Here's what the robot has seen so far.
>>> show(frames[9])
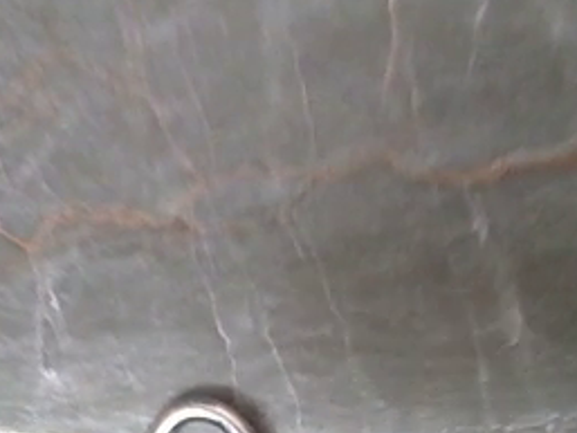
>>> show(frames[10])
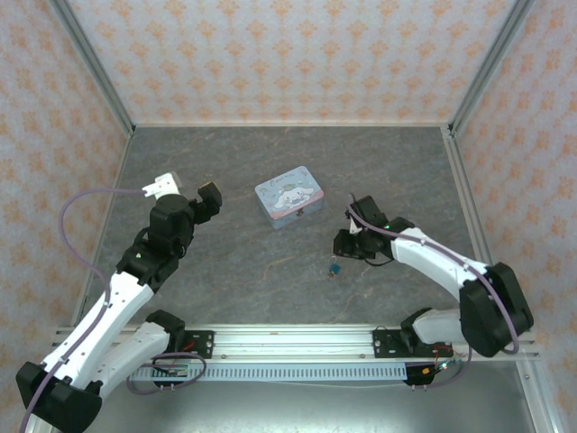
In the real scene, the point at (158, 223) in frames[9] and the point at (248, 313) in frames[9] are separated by 0.021 meters, point to point.
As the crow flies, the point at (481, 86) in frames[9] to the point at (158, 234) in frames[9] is 0.055 meters.
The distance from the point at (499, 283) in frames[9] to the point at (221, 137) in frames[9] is 0.048 meters.
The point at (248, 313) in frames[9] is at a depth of 0.143 meters.
